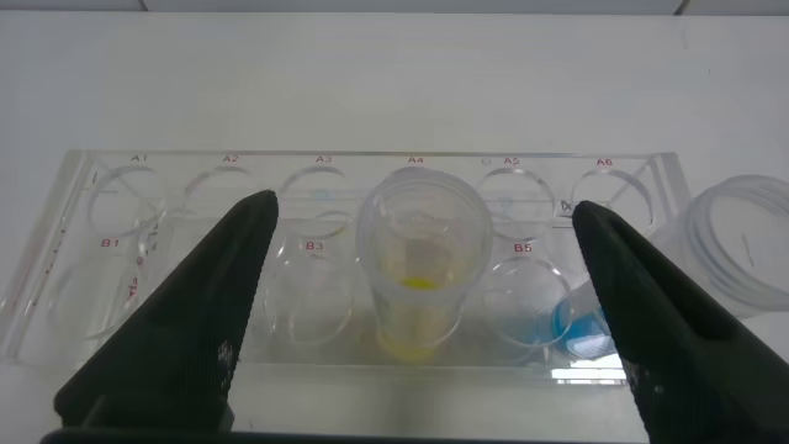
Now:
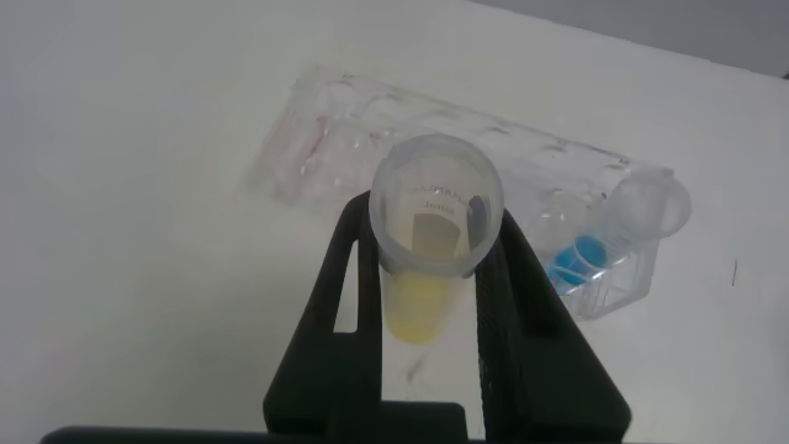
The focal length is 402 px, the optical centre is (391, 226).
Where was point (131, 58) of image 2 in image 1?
out of view
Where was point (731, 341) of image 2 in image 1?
out of view
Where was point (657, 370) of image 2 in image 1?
hidden
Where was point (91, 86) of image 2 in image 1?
out of view
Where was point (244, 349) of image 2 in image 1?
out of view
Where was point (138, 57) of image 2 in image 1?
out of view
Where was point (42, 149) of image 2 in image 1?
out of view
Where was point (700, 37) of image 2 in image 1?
out of view
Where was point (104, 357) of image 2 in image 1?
out of view
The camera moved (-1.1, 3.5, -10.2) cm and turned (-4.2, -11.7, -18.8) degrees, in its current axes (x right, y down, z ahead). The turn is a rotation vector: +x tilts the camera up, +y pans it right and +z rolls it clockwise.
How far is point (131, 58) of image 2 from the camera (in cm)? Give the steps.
In image 1: out of view, so can't triangulate
Estimated depth ≈ 39.4 cm
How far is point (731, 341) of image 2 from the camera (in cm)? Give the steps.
In image 1: out of view, so can't triangulate
Estimated depth ≈ 26.3 cm
